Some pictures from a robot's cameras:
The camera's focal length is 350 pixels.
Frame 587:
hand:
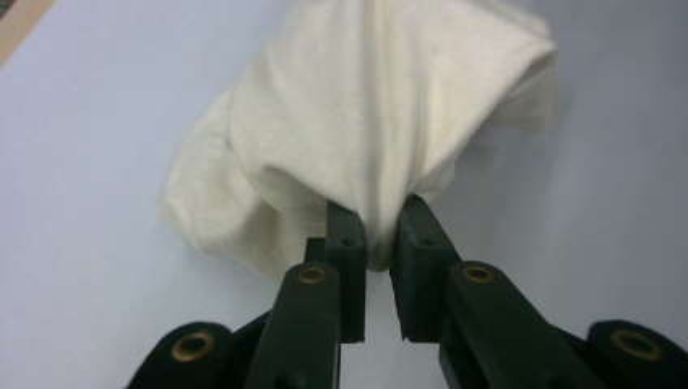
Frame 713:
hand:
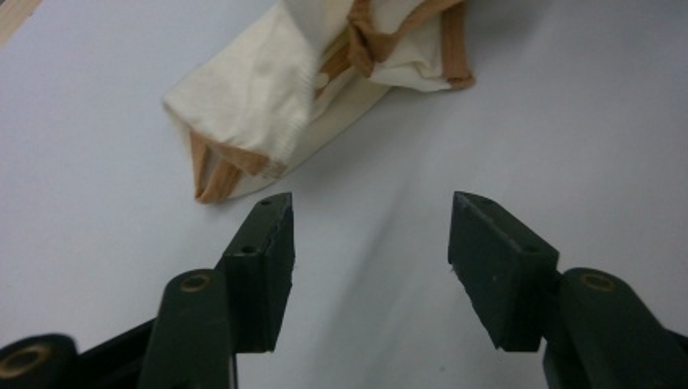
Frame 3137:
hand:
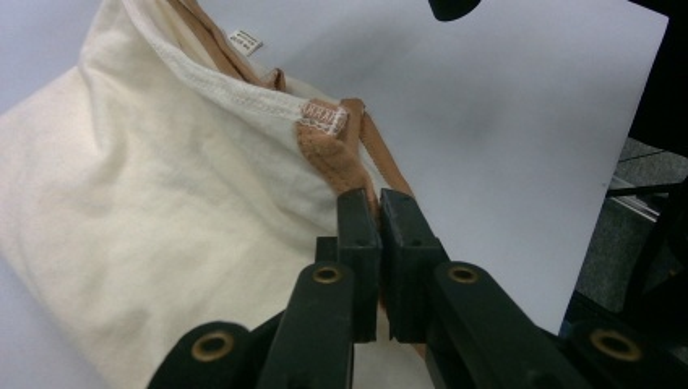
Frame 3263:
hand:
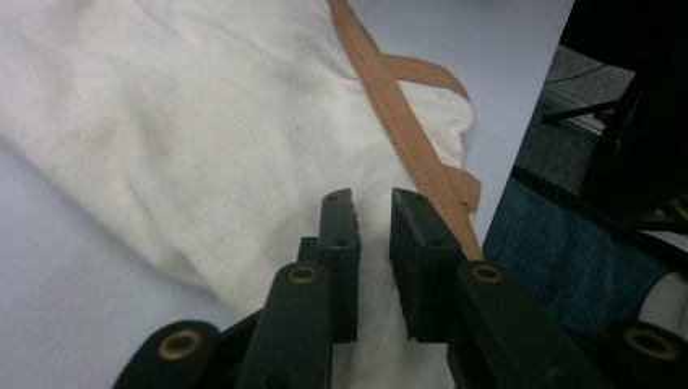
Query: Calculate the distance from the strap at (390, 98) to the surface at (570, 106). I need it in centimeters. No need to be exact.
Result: Somewhere around 110 cm.
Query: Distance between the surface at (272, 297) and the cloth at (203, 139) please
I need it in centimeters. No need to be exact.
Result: Somewhere around 8 cm.
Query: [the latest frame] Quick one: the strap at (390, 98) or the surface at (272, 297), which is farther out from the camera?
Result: The more distant is the strap at (390, 98).
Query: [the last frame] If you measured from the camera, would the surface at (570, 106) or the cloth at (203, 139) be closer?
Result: The cloth at (203, 139) is closer.
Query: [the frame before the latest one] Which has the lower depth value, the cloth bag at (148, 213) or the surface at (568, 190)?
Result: The cloth bag at (148, 213) is nearer the lens.
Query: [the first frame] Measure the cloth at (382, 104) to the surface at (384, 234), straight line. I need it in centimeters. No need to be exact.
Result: Approximately 4 cm.
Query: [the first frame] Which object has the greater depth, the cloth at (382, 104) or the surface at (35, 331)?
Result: The farther one is the surface at (35, 331).
